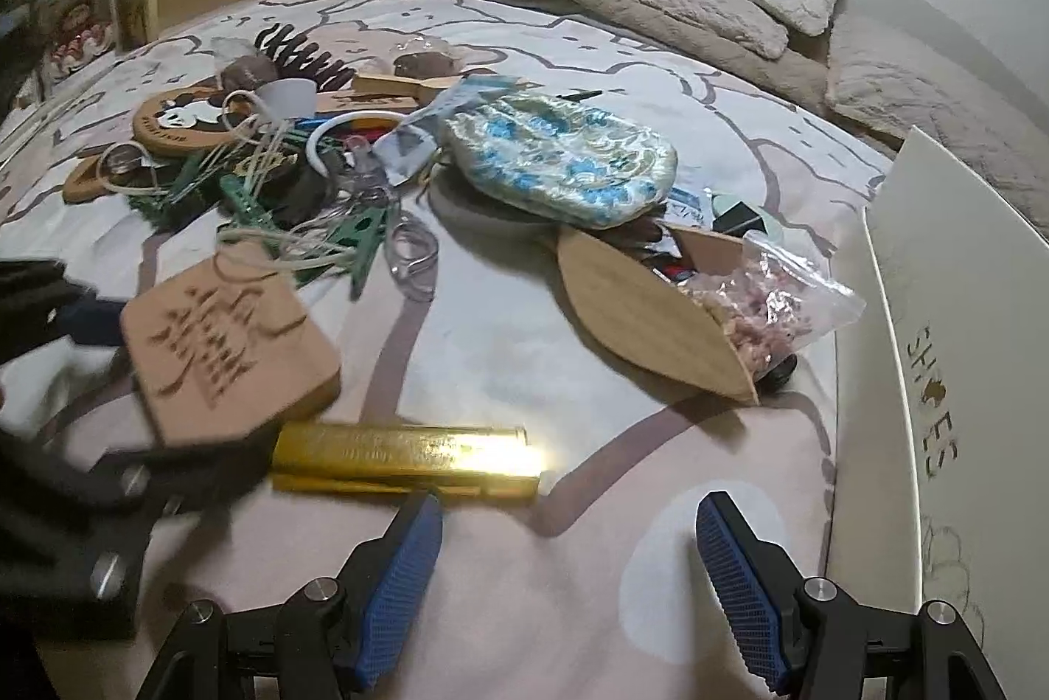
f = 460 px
Would you say the blue-patterned pouch is farther from the viewer than the wooden coaster near x=229, y=355, or closer to the viewer?
(1) closer
(2) farther
(2) farther
Which vertical direction in the frame gets the small plastic bag near x=774, y=305 over to the gold lighter?
(1) down
(2) up
(1) down
Against the gold lighter as a reference, what is the depth of the small plastic bag near x=774, y=305 relative to the camera? Pick farther or closer.
(1) farther
(2) closer
(1) farther
Hey, can you tell me if the leaf-shaped wooden board near x=643, y=318 is wider than 0.6 inches?
(1) Yes
(2) No
(1) Yes
Picture the camera frozen in place: which way must the wooden coaster near x=229, y=355 move to reach the horizontal centre of the image?
(1) left
(2) right
(2) right
Which 3D move takes the leaf-shaped wooden board near x=643, y=318 to the blue-patterned pouch near x=569, y=161, stated as camera left/right, up/down and forward/back distances?
(1) right 1 inch, up 3 inches, forward 1 inch
(2) left 1 inch, down 3 inches, forward 1 inch
(3) left 1 inch, up 3 inches, forward 1 inch
(4) right 1 inch, down 3 inches, forward 1 inch
(3) left 1 inch, up 3 inches, forward 1 inch
